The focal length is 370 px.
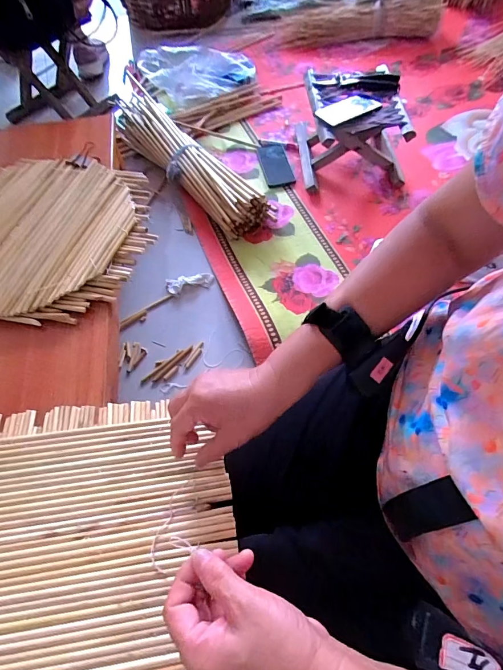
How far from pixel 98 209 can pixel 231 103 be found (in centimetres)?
69.9

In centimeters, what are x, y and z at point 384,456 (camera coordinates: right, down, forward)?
(12.9, 11.8, 36.0)

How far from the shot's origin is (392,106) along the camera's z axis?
875mm

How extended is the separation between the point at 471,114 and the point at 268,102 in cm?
58.9

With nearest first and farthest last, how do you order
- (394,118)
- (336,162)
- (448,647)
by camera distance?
(448,647) → (394,118) → (336,162)

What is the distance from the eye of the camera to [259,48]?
4.104 ft

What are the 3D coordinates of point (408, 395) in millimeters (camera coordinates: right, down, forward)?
(149, 58, 354)

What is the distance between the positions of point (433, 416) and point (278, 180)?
836mm

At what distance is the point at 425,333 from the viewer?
1.246 feet

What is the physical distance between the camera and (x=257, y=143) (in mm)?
1048

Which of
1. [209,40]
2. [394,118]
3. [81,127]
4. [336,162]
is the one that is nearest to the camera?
[81,127]

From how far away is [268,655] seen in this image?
0.226 m

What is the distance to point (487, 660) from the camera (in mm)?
229

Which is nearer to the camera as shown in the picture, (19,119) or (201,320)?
(201,320)

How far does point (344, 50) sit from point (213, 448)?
1391mm

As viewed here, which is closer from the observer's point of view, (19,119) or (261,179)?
(261,179)

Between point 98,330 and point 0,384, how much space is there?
5.67 inches

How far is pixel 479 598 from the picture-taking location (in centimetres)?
27.9

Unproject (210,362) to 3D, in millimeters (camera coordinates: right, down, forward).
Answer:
(-85, 56, 768)

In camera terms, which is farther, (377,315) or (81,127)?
(81,127)

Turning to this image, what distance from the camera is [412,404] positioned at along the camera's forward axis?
0.342m

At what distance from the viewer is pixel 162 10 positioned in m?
1.263

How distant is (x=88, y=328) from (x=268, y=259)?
0.453 metres
